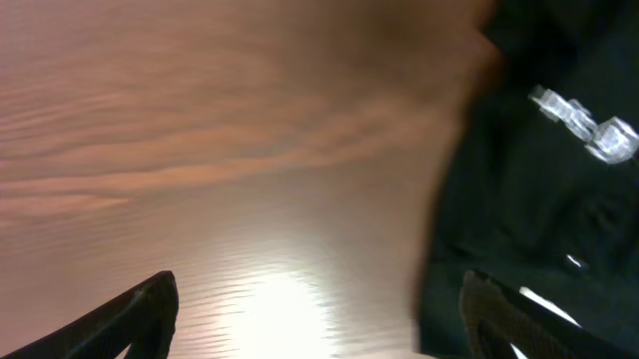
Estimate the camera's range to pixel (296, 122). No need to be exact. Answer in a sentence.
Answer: The camera is separated from pixel (296, 122) by 24 cm.
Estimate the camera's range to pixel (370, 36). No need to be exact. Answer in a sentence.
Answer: The camera is separated from pixel (370, 36) by 24 cm.
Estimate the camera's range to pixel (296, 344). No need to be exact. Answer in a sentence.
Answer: The camera is separated from pixel (296, 344) by 25 cm.
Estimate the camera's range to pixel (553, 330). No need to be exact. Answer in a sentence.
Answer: The camera is separated from pixel (553, 330) by 6 cm.
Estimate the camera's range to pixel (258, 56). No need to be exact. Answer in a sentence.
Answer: The camera is separated from pixel (258, 56) by 24 cm.
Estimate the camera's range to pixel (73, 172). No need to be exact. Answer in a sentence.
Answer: The camera is separated from pixel (73, 172) by 26 cm.
